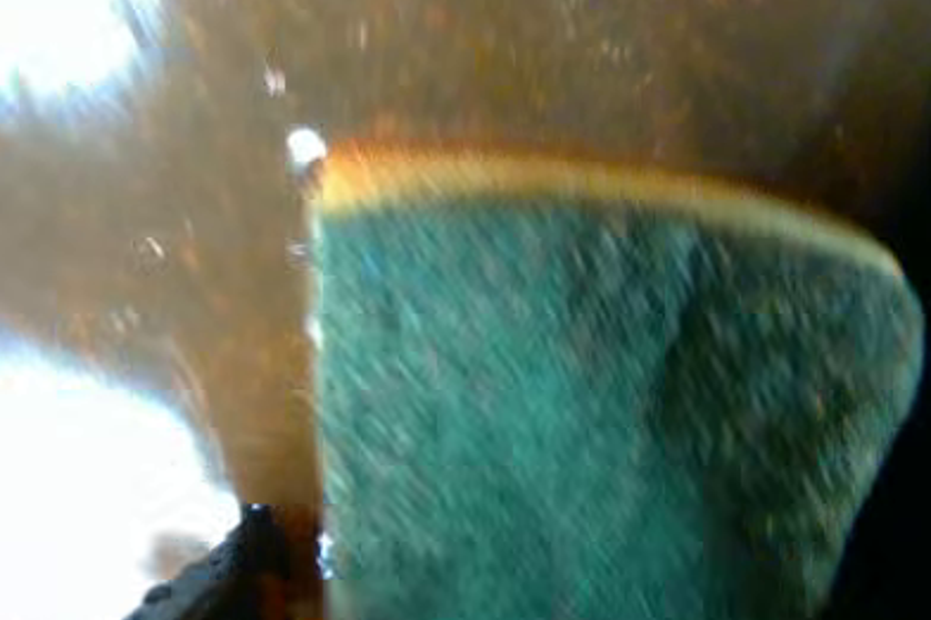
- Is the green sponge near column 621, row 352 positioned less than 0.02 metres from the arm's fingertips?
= nope
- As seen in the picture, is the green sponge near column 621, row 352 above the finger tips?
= yep
